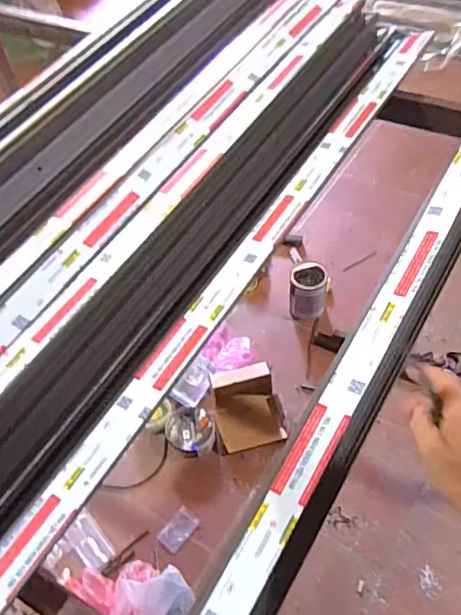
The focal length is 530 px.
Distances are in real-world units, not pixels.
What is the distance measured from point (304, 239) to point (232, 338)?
0.547 m

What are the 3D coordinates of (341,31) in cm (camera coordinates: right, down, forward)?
(20.5, -51.1, 108.3)

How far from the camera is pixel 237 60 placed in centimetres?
104.2

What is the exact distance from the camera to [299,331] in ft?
5.973

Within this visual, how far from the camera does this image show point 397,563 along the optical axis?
52.05 inches

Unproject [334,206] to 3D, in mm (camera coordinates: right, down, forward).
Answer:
(393, -373, 2121)

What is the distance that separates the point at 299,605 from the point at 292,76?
3.952 ft

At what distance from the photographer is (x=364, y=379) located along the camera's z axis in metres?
0.633

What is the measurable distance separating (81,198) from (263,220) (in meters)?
0.288

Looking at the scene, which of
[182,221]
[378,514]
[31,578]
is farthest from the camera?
[378,514]

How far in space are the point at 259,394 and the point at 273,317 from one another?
339mm

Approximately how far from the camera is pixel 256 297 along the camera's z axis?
1.991 meters

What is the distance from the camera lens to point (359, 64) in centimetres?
114.9

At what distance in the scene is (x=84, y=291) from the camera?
0.699 m

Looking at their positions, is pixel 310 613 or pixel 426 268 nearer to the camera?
pixel 426 268

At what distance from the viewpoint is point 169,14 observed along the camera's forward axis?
4.159 feet

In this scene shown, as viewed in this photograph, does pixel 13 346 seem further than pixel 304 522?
Yes

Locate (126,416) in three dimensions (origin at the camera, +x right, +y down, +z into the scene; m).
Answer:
(-0.135, 0.142, 0.667)

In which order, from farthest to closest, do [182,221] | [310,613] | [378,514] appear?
[378,514] > [310,613] > [182,221]

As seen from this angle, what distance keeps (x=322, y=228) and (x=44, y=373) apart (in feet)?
5.268

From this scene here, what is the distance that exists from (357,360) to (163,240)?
1.087 ft

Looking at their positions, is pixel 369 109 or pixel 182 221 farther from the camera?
pixel 369 109

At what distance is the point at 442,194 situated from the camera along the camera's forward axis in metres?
0.808
